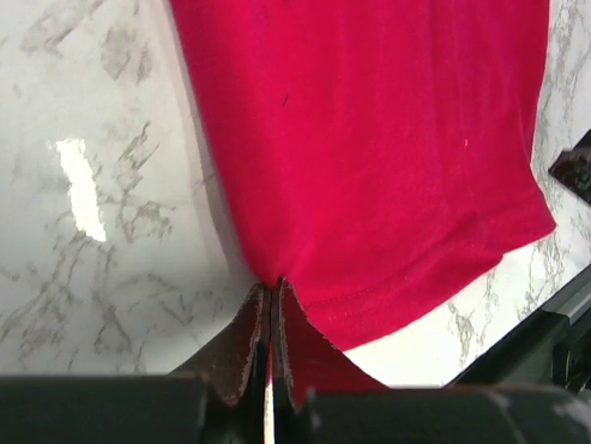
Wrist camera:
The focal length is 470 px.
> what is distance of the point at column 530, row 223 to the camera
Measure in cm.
25.6
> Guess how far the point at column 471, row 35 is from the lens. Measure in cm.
20.4
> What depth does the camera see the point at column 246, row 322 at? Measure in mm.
106
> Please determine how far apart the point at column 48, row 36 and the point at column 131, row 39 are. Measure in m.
0.019
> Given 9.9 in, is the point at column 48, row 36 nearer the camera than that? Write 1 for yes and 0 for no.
1
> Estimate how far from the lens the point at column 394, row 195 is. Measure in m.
0.186
